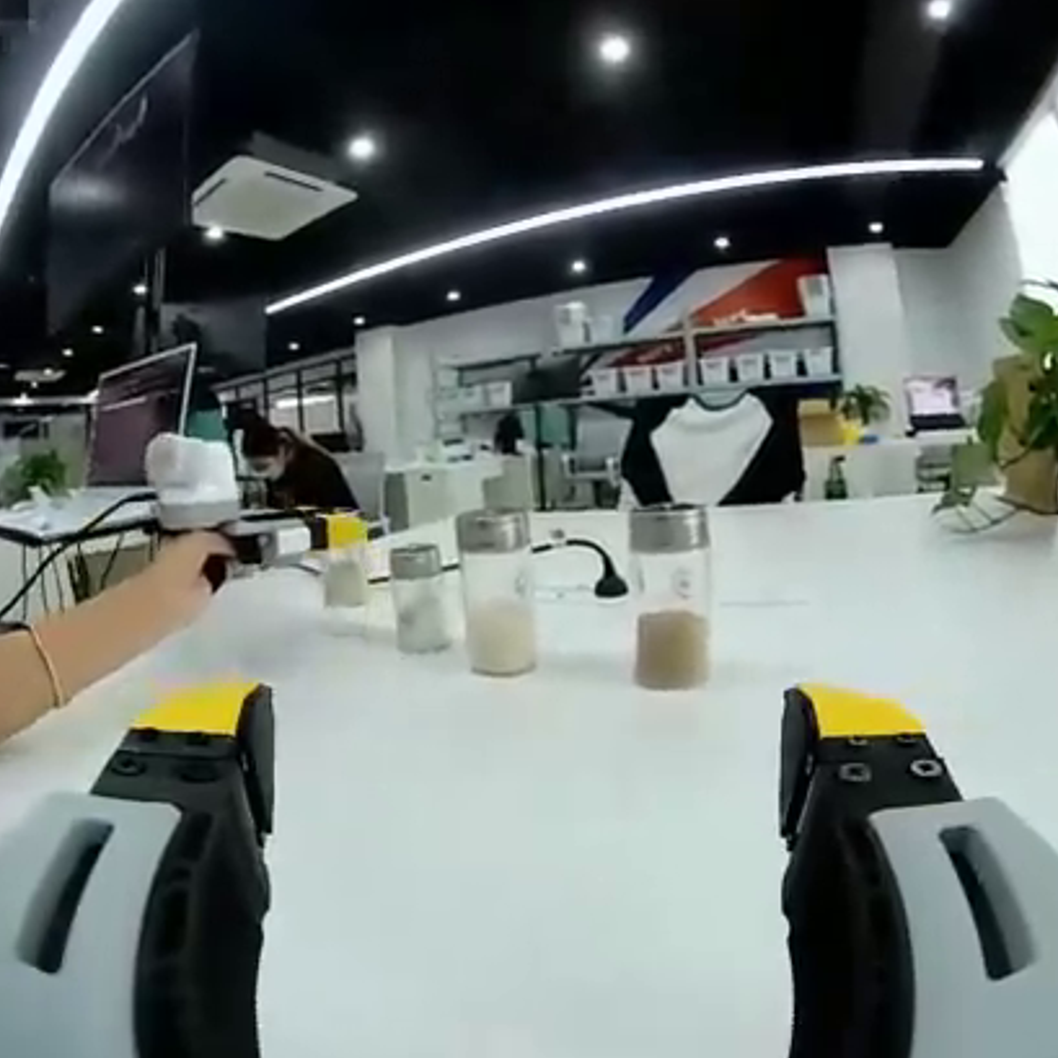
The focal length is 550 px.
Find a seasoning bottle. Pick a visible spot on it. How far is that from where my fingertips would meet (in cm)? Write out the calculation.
Where the fingertips would meet: pixel (571, 672), depth ≈ 12.8 cm
Seasoning bottle: pixel (495, 539), depth ≈ 38.3 cm
Forward = object depth − fingertip depth = 38.3 − 12.8 = 25.5 cm
Right of the fingertips ≈ -3.3 cm
Down from the fingertips ≈ 0.8 cm
Distance = √(forward² + right² + down²) = √(25.5² + (-3.3)² + 0.8²) = 25.7 cm
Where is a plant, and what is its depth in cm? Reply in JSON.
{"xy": [862, 404], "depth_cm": 270.5}
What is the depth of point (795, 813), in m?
0.078
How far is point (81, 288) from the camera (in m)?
0.704
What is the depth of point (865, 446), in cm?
242.1
